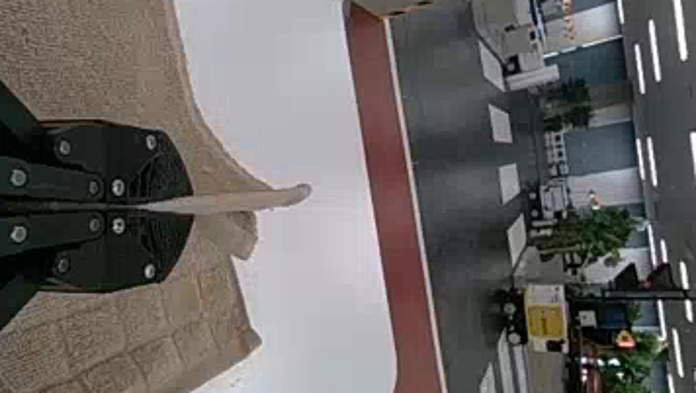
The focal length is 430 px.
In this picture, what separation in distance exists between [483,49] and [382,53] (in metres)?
4.22

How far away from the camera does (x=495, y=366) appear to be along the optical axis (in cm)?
456.8

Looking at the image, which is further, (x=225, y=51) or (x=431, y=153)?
(x=431, y=153)

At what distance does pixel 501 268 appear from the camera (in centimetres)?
554.8

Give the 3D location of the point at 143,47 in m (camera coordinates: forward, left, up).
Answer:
(0.277, 0.135, 0.098)

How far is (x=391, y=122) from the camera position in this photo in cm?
301.6

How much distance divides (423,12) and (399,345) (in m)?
2.95

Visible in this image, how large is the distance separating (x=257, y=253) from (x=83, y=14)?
0.683ft

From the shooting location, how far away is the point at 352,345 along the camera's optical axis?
46.7 centimetres

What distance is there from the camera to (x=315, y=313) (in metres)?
0.42

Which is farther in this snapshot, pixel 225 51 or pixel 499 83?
pixel 499 83

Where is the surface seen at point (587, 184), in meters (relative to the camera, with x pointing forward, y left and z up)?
(12.432, -6.909, 0.336)

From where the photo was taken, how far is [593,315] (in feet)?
34.02

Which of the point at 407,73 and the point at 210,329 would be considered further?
the point at 407,73

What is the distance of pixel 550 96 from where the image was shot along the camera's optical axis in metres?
12.54

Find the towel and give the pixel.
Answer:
(71,45)

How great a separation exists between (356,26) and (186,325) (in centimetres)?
267.1

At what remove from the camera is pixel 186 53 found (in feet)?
1.04
